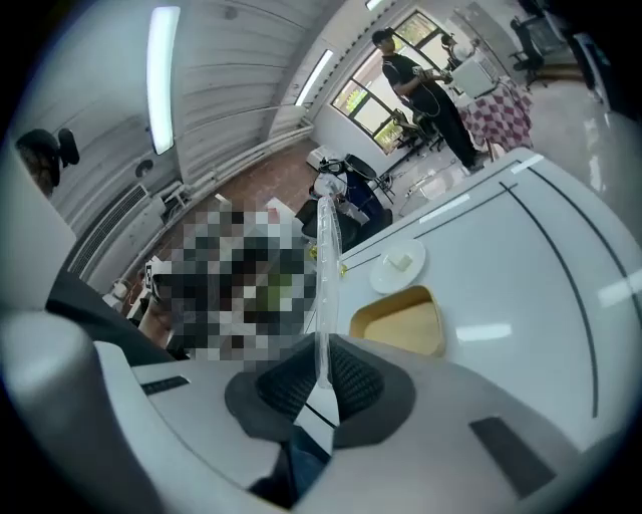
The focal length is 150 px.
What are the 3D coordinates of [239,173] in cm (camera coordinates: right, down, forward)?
(-164.4, -172.2, 256.3)

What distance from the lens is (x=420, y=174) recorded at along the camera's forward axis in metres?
2.384

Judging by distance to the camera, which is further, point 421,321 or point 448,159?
point 448,159

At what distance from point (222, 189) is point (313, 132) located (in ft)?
11.473

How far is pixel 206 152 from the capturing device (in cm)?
182.2

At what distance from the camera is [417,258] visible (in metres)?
0.313

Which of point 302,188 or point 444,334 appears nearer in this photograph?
point 444,334

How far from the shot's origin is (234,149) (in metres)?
2.395

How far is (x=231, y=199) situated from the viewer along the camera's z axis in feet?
7.669

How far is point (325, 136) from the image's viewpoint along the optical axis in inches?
153.94

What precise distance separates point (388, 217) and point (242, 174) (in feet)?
9.319

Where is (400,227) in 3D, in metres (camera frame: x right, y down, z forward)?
(0.250, -0.105, 0.451)

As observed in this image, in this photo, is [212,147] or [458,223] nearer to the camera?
[458,223]

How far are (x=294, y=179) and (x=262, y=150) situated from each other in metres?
0.951

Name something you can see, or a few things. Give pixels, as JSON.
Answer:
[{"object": "thin clear strip", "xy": [326, 264]}]

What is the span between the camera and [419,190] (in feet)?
6.898

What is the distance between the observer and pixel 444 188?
5.323ft

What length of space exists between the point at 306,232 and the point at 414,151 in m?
4.073
